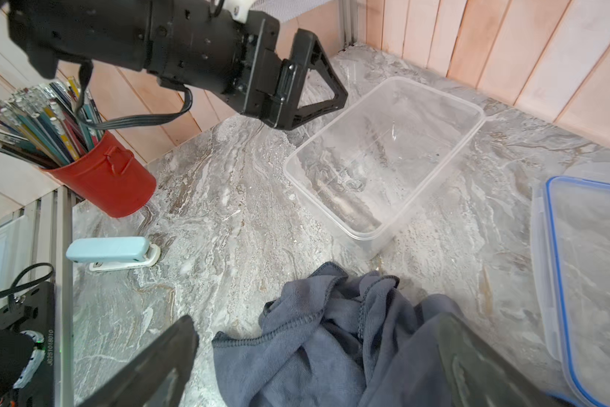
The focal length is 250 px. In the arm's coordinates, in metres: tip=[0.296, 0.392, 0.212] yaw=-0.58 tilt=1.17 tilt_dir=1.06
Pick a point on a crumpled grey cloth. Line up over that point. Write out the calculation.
Crumpled grey cloth: pixel (324, 352)
Where the gripper would land: (349, 373)
Error right in the image ≈ -0.021 m
Error up in the image ≈ 0.014 m
Image right, in the arm's axes = (cos(yaw), sin(yaw)) = (cos(-0.58), sin(-0.58)) = (0.836, -0.548)
Image up, in the arm's axes = (-sin(yaw), cos(yaw)) = (0.548, 0.836)
Move = error right · image right + error up · image up = -0.021 · (0.836, -0.548) + 0.014 · (0.548, 0.836) = (-0.010, 0.023) m
Goal = tip + move = (0.296, 0.392) + (-0.010, 0.023) = (0.286, 0.415) m
Distance to move = √((-0.010)² + 0.023²) = 0.025 m
Lined up already (within 0.02 m)? 0.025 ≥ 0.02, so no
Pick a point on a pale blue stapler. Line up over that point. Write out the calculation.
Pale blue stapler: pixel (109, 249)
Where the gripper would land: (349, 373)
Error right in the image ≈ -0.312 m
Error up in the image ≈ 0.129 m
Image right, in the arm's axes = (cos(yaw), sin(yaw)) = (cos(-0.58), sin(-0.58)) = (0.836, -0.548)
Image up, in the arm's axes = (-sin(yaw), cos(yaw)) = (0.548, 0.836)
Move = error right · image right + error up · image up = -0.312 · (0.836, -0.548) + 0.129 · (0.548, 0.836) = (-0.190, 0.279) m
Goal = tip + move = (0.296, 0.392) + (-0.190, 0.279) = (0.106, 0.671) m
Distance to move = √((-0.190)² + 0.279²) = 0.338 m
Lined up already (within 0.02 m)? 0.338 ≥ 0.02, so no
